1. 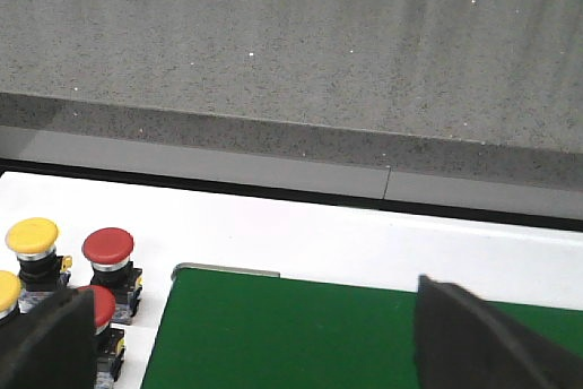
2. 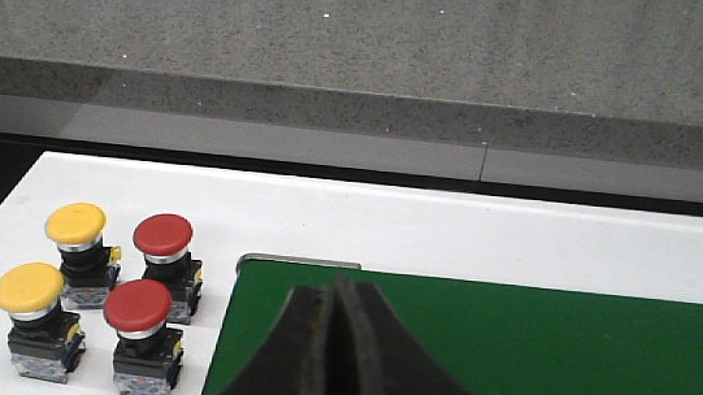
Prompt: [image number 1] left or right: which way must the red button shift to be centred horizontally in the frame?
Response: right

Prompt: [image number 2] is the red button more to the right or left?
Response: left

